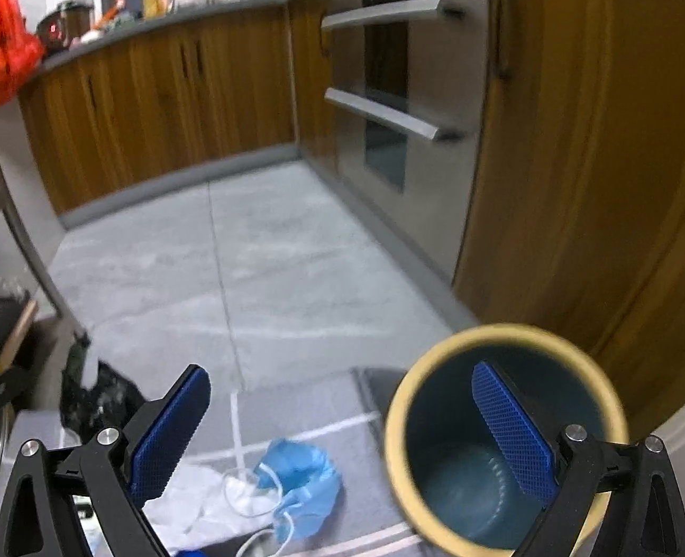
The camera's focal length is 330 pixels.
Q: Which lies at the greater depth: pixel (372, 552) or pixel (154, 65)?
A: Pixel (154, 65)
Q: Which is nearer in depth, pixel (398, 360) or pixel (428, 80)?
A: Pixel (428, 80)
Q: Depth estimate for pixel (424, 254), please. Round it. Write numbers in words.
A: Twenty-seven inches
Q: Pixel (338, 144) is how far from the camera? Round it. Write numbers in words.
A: Thirty-seven inches
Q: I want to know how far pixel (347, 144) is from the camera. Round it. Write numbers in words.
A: Thirty-five inches
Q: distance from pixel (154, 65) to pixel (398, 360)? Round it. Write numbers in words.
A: Fifty-two inches
